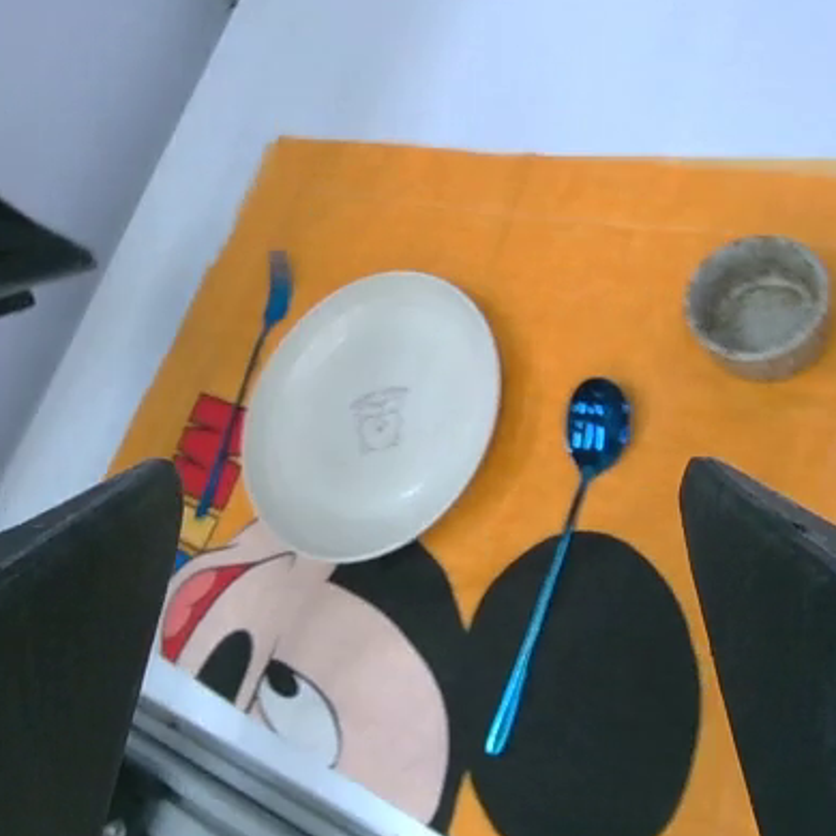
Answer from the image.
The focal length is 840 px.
**the white plate at column 371, row 416, width
(in centimeters) Digits only.**
19.5

**Which of these two is further from the camera: the small speckled cup at column 757, row 301, the white plate at column 371, row 416?**
white plate

**Checking: how far is the placemat at column 376, row 663 from my camera right now in centimeters? Digits only.**
48.9

**What depth does the camera see the blue fork at column 281, row 273 at in centimeters? Digits only.**
67.0

**Quick check: how far is the blue fork at column 281, row 273 from the placemat at column 376, row 663 in centimeters? Digits only.**
31.9

